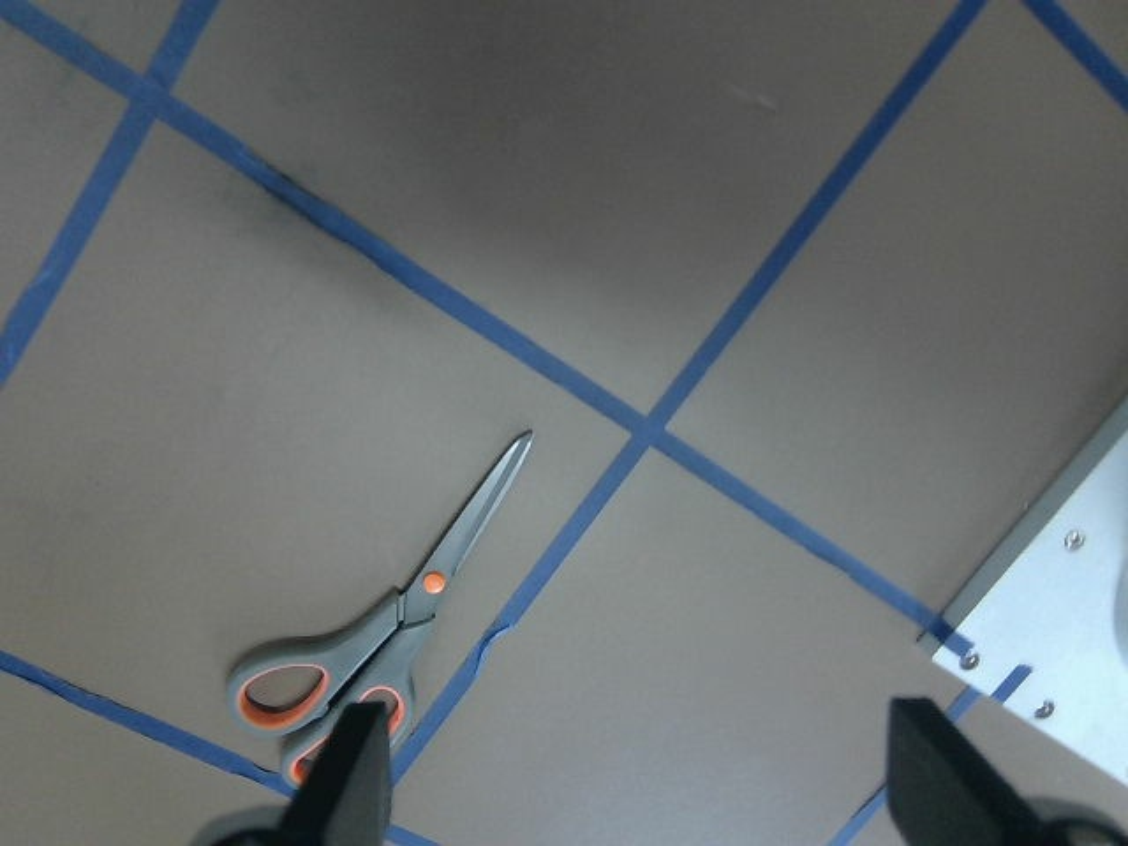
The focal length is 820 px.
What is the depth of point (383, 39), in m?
0.305
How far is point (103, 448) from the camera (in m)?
0.333
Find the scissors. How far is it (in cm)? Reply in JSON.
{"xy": [362, 661], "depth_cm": 36.8}
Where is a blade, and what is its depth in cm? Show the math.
Location: (467, 527)
Edge pixels: (407, 623), (518, 437)
Apparent size = sqrt((518 - 407)^2 + (623 - 437)^2) = 217 px
Real size: about 10.0 cm
Distance from the camera = focal length * real size / apparent size = 820 * 10.0 / 217 = 37.8 cm
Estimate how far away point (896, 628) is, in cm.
41.5
